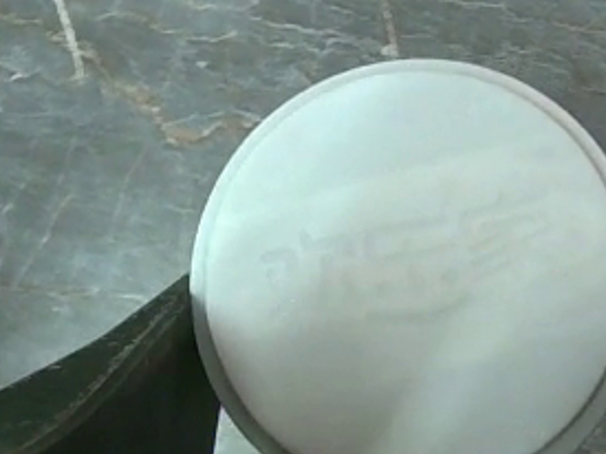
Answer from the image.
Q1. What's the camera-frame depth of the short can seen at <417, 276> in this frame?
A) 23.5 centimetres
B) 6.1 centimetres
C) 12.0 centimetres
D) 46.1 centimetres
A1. C)

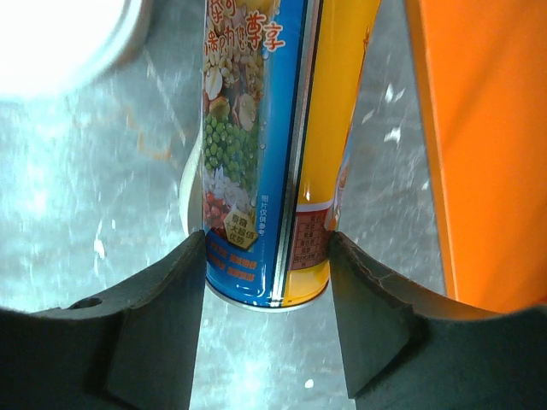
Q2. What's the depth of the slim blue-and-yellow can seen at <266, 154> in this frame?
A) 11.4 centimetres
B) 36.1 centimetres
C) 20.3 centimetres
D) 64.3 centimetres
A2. A)

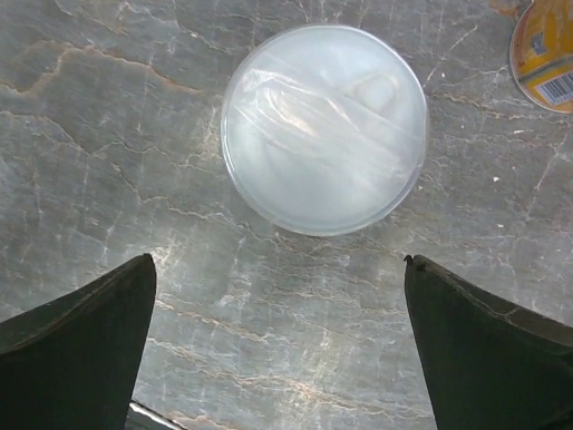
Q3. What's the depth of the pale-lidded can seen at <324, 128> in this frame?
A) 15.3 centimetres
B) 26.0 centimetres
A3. A)

